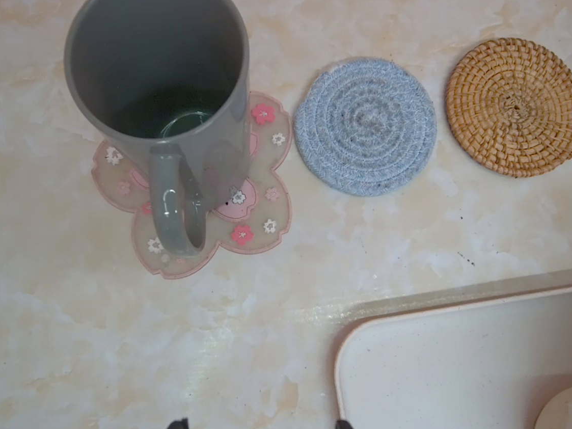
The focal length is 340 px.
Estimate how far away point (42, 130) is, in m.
0.266
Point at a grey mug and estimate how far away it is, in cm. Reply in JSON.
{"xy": [157, 61], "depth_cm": 20.1}
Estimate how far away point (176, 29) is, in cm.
18.2
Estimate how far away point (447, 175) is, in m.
0.262
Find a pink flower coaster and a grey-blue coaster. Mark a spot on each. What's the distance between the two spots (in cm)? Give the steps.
Pink flower coaster: at (248, 224), depth ≈ 25.5 cm
Grey-blue coaster: at (364, 118), depth ≈ 26.3 cm
Offset in the image plane ≈ 11.8 cm
Depth offset = 26.3 − 25.5 = 0.8 cm
Straight-line distance = √(offset in the image plane² + depth offset²) = √(11.8² + 0.8²) = 11.8 cm
